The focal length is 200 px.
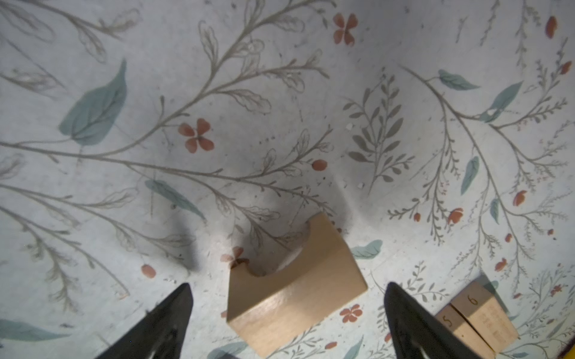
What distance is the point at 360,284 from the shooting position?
9.0 centimetres

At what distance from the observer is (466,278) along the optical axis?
0.16 m

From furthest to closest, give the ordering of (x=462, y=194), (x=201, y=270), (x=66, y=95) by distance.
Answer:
(x=462, y=194) > (x=201, y=270) > (x=66, y=95)

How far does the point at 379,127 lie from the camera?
0.338 feet

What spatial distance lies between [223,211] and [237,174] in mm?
19

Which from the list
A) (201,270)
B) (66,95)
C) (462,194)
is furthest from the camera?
(462,194)

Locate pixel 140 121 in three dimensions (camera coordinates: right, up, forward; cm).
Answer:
(-5.9, 2.2, 8.1)

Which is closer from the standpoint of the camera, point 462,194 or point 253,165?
point 253,165

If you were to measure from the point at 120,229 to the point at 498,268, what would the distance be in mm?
261

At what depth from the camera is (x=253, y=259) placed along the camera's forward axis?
0.11 meters

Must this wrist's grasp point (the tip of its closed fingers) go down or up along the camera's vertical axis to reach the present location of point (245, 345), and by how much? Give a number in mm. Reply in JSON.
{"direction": "down", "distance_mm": 50}

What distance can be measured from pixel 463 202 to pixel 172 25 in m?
0.18

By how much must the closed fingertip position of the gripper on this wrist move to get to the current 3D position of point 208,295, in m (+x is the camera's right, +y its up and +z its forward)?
(-0.043, -0.010, 0.019)

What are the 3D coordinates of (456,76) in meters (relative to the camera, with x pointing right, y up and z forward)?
(0.086, 0.049, 0.103)

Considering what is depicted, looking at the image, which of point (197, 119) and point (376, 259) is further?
point (376, 259)

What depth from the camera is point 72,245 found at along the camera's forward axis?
0.09 meters

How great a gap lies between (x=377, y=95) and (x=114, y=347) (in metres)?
0.13

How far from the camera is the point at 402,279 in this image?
0.14m

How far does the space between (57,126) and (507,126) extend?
0.729 ft

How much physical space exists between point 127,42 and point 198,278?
103 millimetres

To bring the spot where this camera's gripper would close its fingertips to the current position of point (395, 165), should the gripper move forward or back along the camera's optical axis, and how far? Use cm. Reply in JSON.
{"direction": "forward", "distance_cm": 1.8}

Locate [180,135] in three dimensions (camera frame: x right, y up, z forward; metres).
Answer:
(-0.046, 0.017, 0.085)

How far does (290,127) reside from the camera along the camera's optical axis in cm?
9.4

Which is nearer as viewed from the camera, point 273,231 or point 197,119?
point 197,119

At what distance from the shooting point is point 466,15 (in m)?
0.10

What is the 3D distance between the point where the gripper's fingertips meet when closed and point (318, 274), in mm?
21

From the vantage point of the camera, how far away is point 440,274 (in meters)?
0.15
